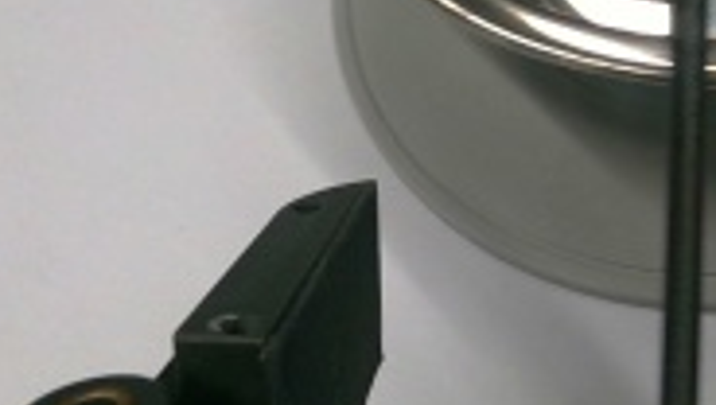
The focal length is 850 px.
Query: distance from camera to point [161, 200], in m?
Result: 0.185 meters
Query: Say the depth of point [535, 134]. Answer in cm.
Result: 16.2 centimeters
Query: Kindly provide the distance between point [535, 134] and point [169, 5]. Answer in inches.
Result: 3.7 inches
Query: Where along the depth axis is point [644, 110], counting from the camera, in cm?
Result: 15.7 centimeters
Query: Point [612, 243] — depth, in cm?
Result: 14.9 centimeters
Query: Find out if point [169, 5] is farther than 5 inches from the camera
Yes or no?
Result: Yes
